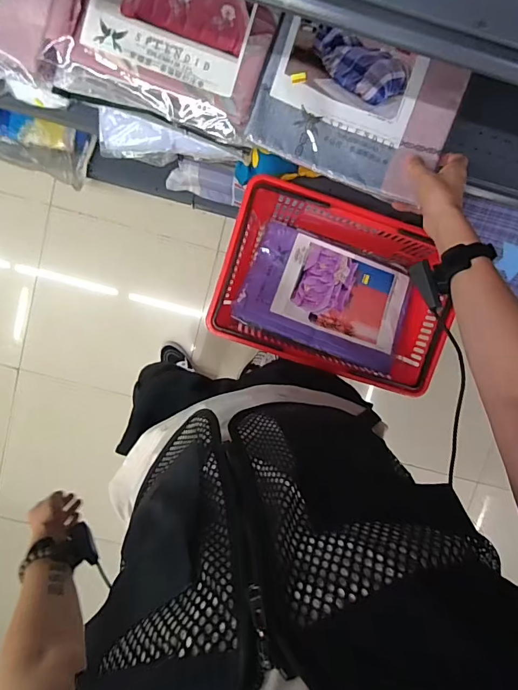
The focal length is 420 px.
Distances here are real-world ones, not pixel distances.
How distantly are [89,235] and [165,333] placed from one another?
46.5 cm

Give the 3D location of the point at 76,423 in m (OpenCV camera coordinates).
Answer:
(-0.716, 0.309, 1.671)

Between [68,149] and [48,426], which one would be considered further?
[48,426]

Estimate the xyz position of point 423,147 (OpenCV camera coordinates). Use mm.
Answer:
(244, -292, 629)

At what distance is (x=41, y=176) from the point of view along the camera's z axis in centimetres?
141.3

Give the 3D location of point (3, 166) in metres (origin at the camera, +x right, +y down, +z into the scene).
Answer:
(-0.833, -0.582, 1.386)

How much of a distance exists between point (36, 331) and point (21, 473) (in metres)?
0.56

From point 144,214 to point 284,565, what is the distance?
1.45 metres

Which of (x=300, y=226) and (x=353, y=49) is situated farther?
(x=300, y=226)

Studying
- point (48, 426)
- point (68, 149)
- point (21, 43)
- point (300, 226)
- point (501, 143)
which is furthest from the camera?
point (48, 426)

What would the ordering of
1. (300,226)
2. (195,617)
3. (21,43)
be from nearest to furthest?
(195,617) → (21,43) → (300,226)

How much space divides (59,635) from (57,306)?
1.32 meters

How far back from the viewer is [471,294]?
1.692 ft

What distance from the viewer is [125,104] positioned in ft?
1.98

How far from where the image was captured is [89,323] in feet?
5.29

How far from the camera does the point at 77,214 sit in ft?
4.98

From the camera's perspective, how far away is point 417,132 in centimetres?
63.3

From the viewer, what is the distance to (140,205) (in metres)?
1.50

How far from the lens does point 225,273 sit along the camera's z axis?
2.759 feet

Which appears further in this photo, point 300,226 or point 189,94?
point 300,226

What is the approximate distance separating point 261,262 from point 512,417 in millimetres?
659

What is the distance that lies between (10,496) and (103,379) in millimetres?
581

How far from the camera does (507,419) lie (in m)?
0.43
